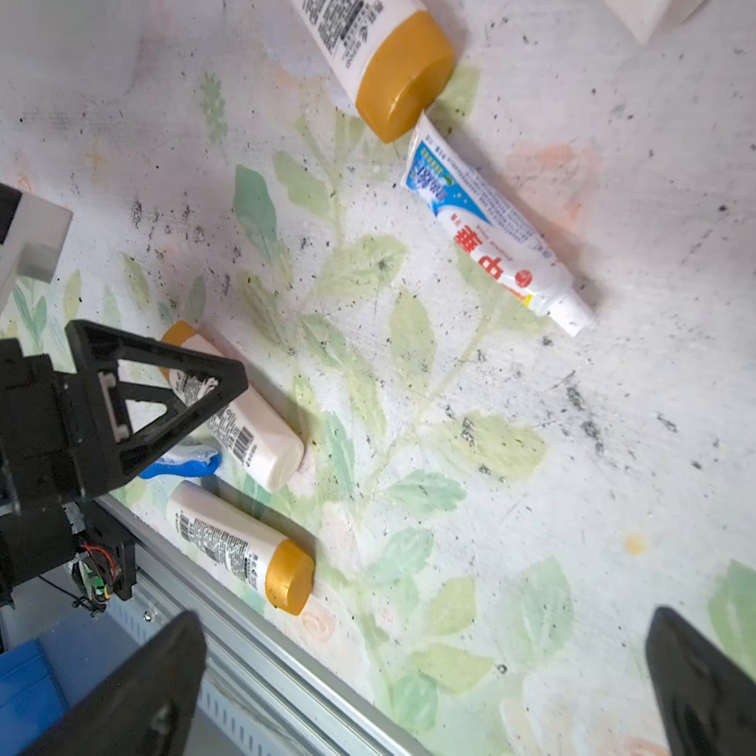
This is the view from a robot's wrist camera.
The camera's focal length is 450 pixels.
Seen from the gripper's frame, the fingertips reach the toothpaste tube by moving 2.7 cm to the right, 5.5 cm up and 11.8 cm forward.
